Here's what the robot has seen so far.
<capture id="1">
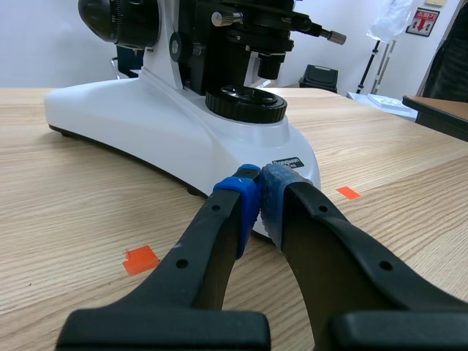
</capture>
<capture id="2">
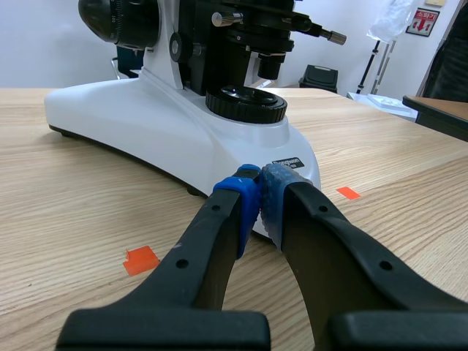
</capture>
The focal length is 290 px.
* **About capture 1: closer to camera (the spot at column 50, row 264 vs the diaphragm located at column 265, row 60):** The spot at column 50, row 264
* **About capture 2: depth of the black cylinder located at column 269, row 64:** 220 mm
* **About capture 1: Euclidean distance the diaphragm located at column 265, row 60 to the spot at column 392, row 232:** 181 mm
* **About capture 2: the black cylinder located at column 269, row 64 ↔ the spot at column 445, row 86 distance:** 1419 mm
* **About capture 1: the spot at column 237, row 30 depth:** 191 mm
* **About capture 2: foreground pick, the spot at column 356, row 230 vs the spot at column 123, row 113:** The spot at column 356, row 230
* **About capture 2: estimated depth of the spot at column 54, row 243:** 177 mm
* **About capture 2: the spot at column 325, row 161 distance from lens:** 360 mm
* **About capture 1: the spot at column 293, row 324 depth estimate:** 156 mm
